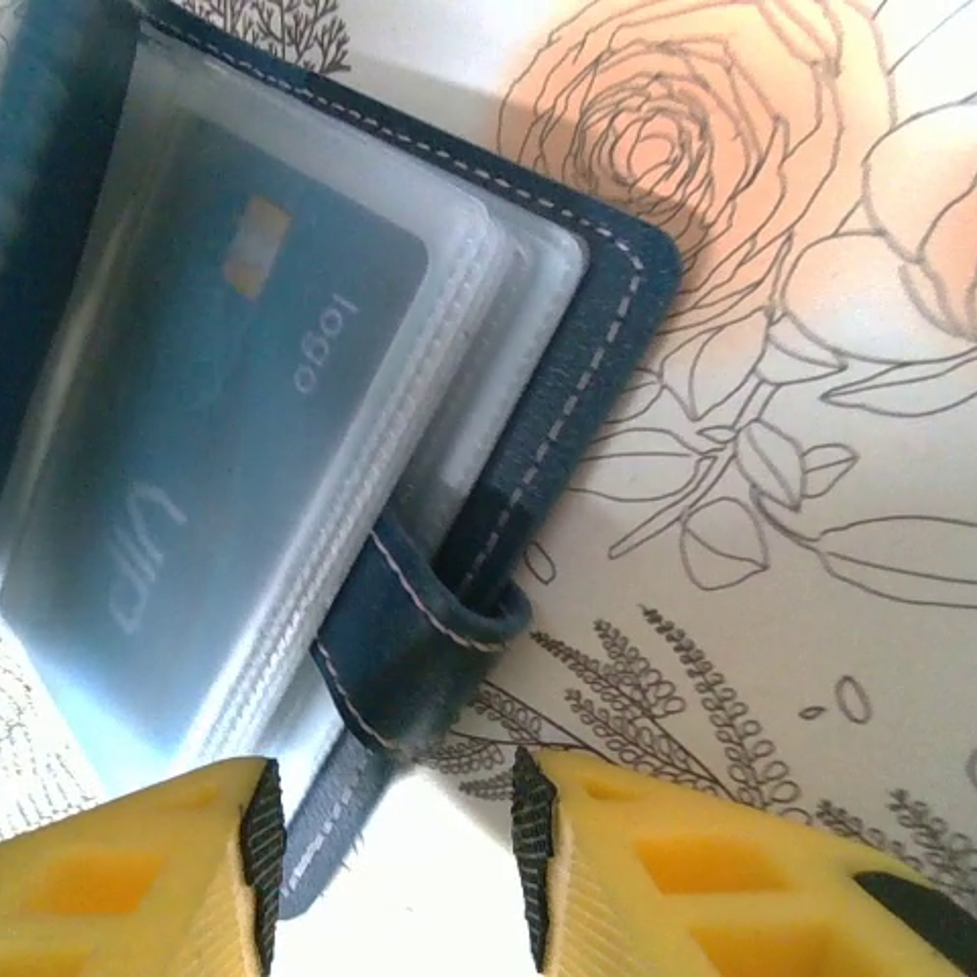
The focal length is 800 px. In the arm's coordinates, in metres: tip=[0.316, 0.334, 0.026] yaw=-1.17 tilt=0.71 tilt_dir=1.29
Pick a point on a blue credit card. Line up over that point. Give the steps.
Blue credit card: pixel (210, 408)
Going straight down, the gripper lands at: (446, 760)
Gap right in the image ≈ -0.025 m
Gap up in the image ≈ 0.046 m
Image right, in the arm's axes = (cos(yaw), sin(yaw)) = (cos(-1.17), sin(-1.17)) = (0.390, -0.921)
Image up, in the arm's axes = (-sin(yaw), cos(yaw)) = (0.921, 0.390)
Move = gap right × image right + gap up × image up = -0.025 × (0.390, -0.921) + 0.046 × (0.921, 0.390) = (0.033, 0.041) m
Target = tip + move = (0.316, 0.334) + (0.033, 0.041) = (0.349, 0.375) m
Distance to move = √(0.033² + 0.041²) = 0.053 m
Already lined up (within 0.02 m)? 0.053 ≥ 0.02, so no
